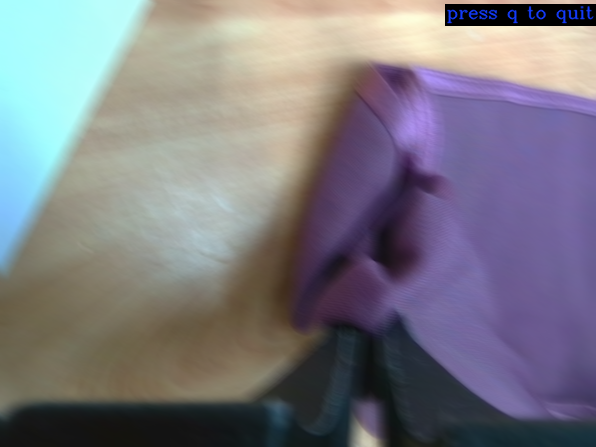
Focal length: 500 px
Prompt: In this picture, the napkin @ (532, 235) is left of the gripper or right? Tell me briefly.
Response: Right, that's it.

